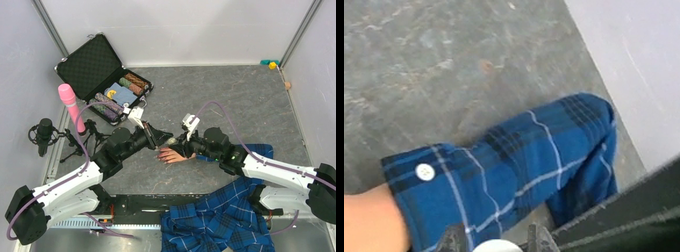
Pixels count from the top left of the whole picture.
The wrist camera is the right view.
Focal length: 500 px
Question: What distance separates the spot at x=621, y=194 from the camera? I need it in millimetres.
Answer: 170 mm

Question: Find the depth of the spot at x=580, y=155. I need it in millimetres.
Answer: 508 mm

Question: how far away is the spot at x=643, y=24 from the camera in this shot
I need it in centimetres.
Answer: 73.8 cm

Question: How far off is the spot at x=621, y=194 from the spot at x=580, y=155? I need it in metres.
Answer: 0.339 m

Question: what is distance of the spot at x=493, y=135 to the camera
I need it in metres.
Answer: 0.446 m

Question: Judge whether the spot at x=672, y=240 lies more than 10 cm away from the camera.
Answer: yep

